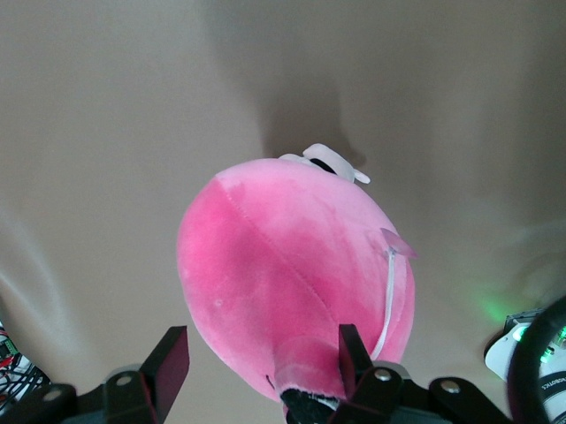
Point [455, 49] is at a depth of 49.8 centimetres.
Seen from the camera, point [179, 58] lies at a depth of 44.9 centimetres.
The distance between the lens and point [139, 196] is 52.5 centimetres.
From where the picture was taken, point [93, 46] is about 42.8 centimetres away.
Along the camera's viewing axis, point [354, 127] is 52.8 centimetres out.
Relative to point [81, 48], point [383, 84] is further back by 7.8 centimetres.
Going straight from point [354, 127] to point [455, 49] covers 18.1 centimetres.
